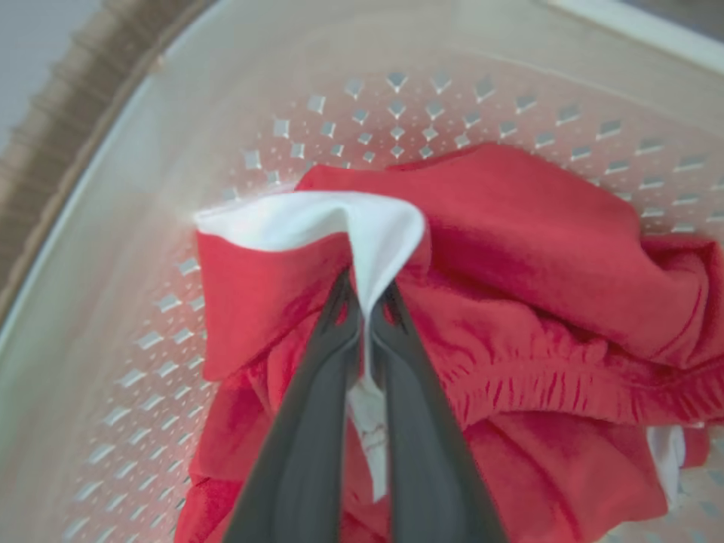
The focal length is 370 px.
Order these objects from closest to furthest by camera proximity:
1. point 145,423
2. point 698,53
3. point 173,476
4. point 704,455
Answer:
point 698,53 < point 145,423 < point 173,476 < point 704,455

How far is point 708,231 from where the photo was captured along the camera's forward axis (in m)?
0.124

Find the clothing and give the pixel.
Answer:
(535, 250)

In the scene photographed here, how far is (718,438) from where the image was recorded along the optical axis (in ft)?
0.517

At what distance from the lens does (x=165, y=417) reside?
0.398 ft

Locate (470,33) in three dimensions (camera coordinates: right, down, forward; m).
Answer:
(0.026, -0.057, 0.086)

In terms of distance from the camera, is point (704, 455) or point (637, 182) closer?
point (637, 182)

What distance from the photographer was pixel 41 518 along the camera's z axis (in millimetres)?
91

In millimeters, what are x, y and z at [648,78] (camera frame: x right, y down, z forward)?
(67, -45, 84)

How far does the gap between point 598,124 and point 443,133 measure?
45 millimetres

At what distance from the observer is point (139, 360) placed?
10.2cm

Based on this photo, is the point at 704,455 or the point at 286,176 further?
the point at 704,455

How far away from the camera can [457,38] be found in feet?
0.290

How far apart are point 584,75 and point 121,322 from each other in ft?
0.431

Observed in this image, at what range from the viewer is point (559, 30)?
80mm

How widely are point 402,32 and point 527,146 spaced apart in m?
0.060

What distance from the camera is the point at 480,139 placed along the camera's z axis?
12.4 cm

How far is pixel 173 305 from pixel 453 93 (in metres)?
0.102
